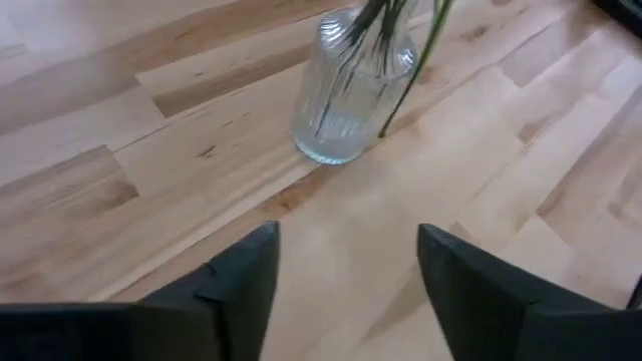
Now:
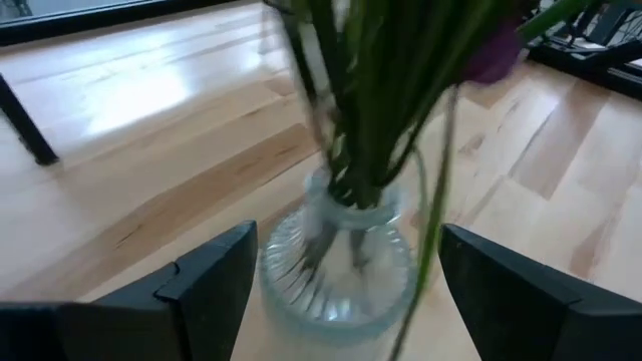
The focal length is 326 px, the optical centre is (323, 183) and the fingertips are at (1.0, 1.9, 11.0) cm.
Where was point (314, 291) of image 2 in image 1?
[356, 54]
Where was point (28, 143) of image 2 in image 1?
out of view
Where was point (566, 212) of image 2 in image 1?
[530, 99]
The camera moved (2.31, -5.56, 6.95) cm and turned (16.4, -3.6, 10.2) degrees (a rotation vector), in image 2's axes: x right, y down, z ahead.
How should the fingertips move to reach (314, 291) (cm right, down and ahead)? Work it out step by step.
Match in image 1: (356, 54)
Lens distortion: small
Corrected for the turn = (356, 54) rotated by (-16.4, 3.6, -10.2) degrees = (360, 147)
Disparity in y = 147 - 291 = -144 px
Pixels from centre = 147 - 183 = -36 px
Depth = (focal length · move down - pixels from centre · move ahead) / disparity = (326 · (-5.56) - (-36) · 6.95) / (-144) = (-1812.56 - (-250.2)) / (-144) = -1562.36 / (-144) = 10.8 cm
Right of the camera = (x - centre x) · depth / focal length = (314 - 323) · 10.8 / 326 = -0.3 cm
Down from the camera = (y - centre y) · depth / focal length = (291 - 183) · 10.8 / 326 = 3.6 cm
Offset = (right, down, depth) - fingertips = (-0.3, 3.6, 10.8) - (1.0, 1.9, 11.0) = (-1.3, 1.7, -0.2) cm
Would closing now pinch that exact spot? maybe
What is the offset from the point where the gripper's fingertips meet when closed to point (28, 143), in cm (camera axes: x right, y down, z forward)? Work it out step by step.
Match in image 1: out of view, so can't triangulate
Depth by eye ≈ 23.8 cm
Right of the camera ≈ -21.8 cm
Down from the camera ≈ -2.9 cm
Offset = (right, down, depth) - fingertips = (-21.8, -2.9, 23.8) - (1.0, 1.9, 11.0) = (-22.8, -4.8, 12.8) cm
Would closing now pinch that exact spot? no
